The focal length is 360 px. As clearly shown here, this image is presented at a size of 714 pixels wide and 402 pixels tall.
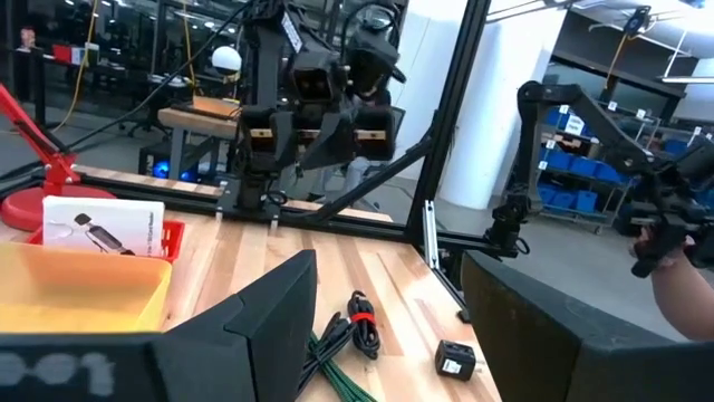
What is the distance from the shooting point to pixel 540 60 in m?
4.053

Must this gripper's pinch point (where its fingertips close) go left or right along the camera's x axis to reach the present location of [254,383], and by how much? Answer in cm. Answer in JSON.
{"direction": "left", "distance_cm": 2.7}

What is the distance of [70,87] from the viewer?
384.4 centimetres

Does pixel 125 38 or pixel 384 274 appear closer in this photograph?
pixel 384 274

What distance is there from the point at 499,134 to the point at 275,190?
3933 millimetres

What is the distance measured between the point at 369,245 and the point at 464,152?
3.786 m

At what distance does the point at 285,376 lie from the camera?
7.6 centimetres

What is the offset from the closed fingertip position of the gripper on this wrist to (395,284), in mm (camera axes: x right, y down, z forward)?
(53, 118, 516)

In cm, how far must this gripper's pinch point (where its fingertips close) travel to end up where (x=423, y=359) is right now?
38.9

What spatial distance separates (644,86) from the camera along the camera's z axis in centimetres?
459.4

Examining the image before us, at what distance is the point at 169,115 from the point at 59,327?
183.3 centimetres

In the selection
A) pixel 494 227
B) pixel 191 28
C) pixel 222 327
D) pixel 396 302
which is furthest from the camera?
pixel 191 28

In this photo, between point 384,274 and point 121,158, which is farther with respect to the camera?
point 121,158

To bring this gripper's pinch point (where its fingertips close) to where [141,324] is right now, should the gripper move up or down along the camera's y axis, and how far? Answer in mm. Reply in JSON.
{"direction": "down", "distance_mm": 90}

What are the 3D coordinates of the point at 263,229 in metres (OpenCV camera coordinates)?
(-0.189, 0.049, 0.716)

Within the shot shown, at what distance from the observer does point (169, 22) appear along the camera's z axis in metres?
3.573

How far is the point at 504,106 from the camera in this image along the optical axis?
4.086 meters

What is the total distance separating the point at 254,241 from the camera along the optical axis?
25.84 inches

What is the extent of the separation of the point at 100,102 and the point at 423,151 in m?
4.325

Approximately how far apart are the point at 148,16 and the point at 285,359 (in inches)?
176.94

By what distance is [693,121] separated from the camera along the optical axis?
14.475 feet

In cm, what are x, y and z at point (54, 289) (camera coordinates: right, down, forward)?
(-33.2, 9.3, 38.9)

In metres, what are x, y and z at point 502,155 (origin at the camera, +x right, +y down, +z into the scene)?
(1.720, -0.585, 4.328)

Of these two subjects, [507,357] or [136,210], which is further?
[136,210]

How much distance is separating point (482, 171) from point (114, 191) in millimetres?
4103

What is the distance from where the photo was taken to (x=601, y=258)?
4.046 m

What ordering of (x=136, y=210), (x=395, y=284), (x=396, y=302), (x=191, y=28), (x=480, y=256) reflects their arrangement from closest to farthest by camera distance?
(x=480, y=256) → (x=136, y=210) → (x=396, y=302) → (x=395, y=284) → (x=191, y=28)
